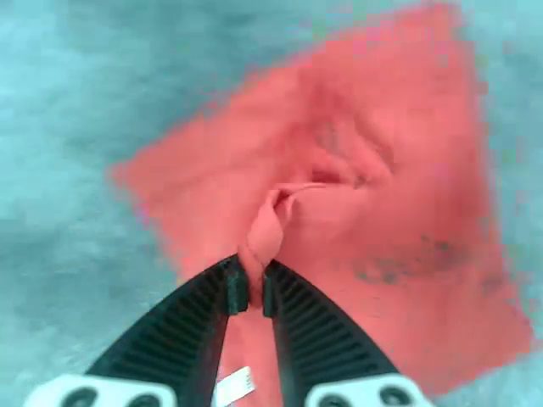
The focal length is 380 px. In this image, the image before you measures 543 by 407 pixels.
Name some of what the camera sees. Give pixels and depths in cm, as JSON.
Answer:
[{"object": "red shirt", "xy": [407, 255], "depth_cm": 17.6}]

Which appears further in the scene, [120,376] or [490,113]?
[490,113]

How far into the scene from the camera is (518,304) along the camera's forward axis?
0.650ft

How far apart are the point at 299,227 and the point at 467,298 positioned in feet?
0.30

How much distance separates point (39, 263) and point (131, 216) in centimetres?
5.4

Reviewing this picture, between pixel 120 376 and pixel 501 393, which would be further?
pixel 501 393

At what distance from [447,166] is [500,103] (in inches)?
1.34

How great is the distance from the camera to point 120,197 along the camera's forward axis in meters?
0.17

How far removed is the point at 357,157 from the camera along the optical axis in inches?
6.15

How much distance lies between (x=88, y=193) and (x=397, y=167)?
0.445ft

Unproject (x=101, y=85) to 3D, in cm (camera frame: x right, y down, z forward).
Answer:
(-7.2, -4.8, 15.5)

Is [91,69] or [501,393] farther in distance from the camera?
[501,393]

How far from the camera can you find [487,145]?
0.17 meters

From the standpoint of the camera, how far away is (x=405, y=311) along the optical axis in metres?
0.19

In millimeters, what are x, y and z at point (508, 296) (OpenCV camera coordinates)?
(116, 47, 195)

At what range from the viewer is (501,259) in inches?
7.39

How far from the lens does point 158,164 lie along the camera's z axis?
0.550ft

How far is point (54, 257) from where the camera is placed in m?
0.18
